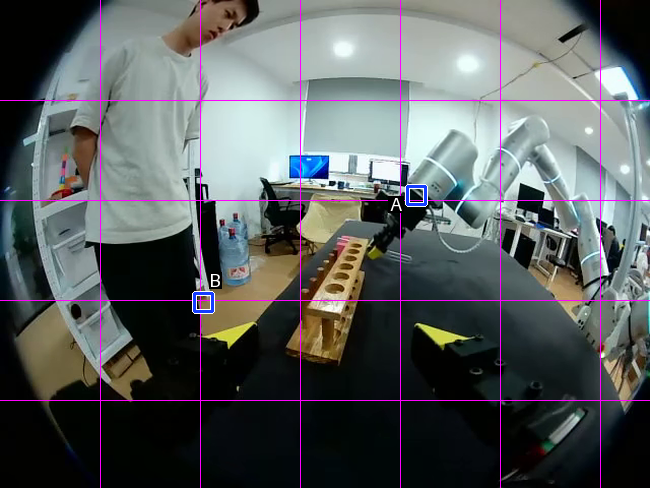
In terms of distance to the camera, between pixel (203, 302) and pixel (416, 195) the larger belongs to pixel (203, 302).
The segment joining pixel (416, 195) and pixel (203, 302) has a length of 162.8 cm.
